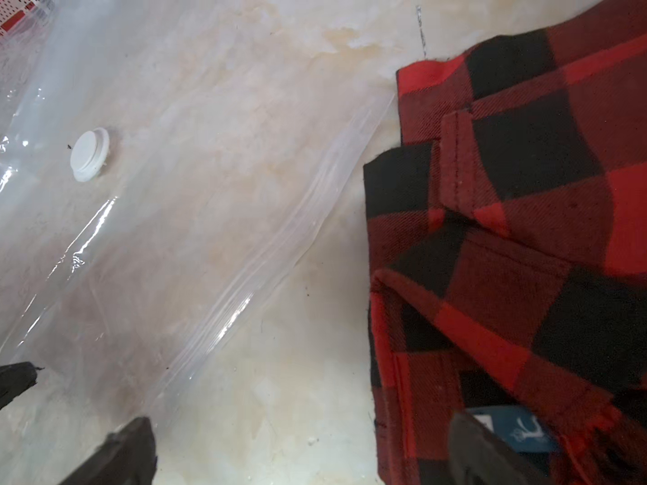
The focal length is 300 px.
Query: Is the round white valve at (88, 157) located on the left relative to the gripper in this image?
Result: yes
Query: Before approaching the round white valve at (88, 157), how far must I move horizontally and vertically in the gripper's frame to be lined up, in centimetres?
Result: left: 21.9, up: 4.3
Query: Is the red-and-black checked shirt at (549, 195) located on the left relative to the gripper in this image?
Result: no
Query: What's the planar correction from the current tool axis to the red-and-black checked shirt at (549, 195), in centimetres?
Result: right: 10.1, up: 5.8
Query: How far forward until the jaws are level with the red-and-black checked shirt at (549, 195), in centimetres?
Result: 6.0
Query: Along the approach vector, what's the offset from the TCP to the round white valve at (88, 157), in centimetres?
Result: 26.7
